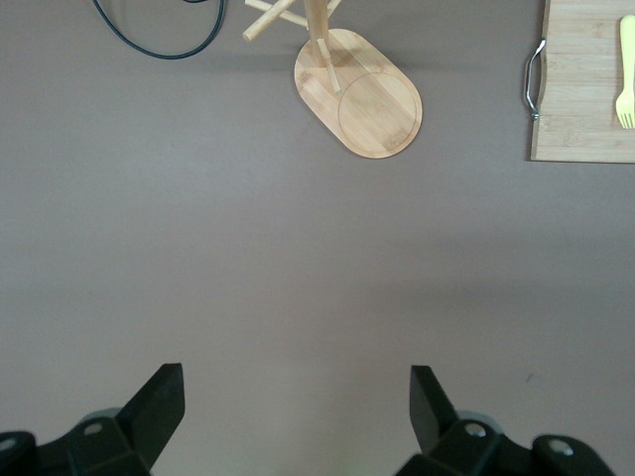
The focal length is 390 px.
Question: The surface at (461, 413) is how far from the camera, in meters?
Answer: 0.653 meters

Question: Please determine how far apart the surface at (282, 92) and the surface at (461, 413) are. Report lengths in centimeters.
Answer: 60.8 centimeters

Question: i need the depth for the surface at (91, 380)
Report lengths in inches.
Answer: 26.3 inches

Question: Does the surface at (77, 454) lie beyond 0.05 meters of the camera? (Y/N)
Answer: Y

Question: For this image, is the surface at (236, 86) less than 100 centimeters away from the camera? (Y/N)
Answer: Y

